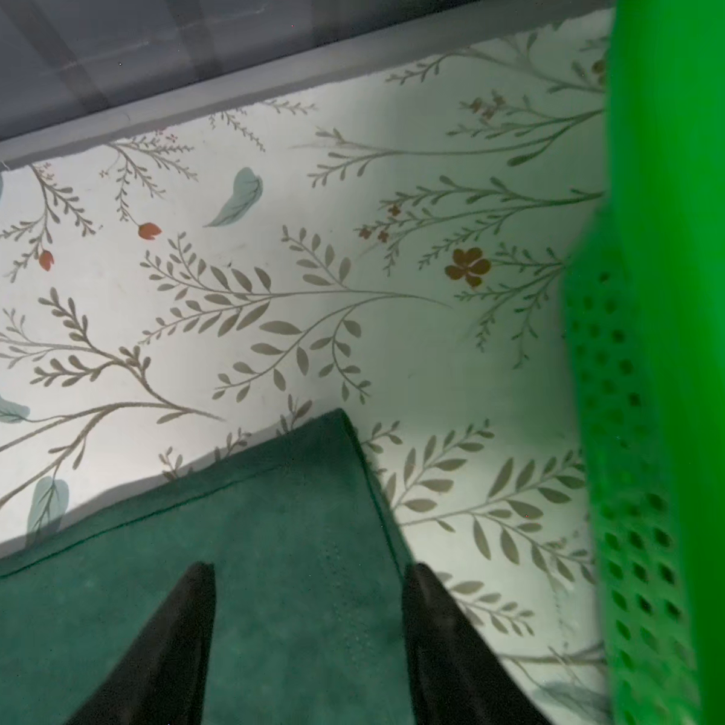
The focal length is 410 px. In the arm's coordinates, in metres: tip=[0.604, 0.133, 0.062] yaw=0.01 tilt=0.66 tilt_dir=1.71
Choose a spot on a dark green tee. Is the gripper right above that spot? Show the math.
Dark green tee: pixel (2, 647)
Spot straight below the gripper: (320, 536)
Gap right in the picture ≈ -0.115 m
Gap up in the picture ≈ -0.038 m
Picture right, in the arm's axes = (cos(yaw), sin(yaw)) = (cos(0.01), sin(0.01)) = (1.000, 0.010)
Picture up, in the arm's axes = (-sin(yaw), cos(yaw)) = (-0.010, 1.000)
Move = gap right × picture right + gap up × picture up = -0.115 × (1.000, 0.010) + (-0.038) × (-0.010, 1.000) = (-0.115, -0.039) m
New position = tip + move = (0.604, 0.133) + (-0.115, -0.039) = (0.489, 0.094) m
Length of the move = √((-0.115)² + (-0.039)²) = 0.121 m
Lined up (within 0.02 m)? 0.121 ≥ 0.02, so no
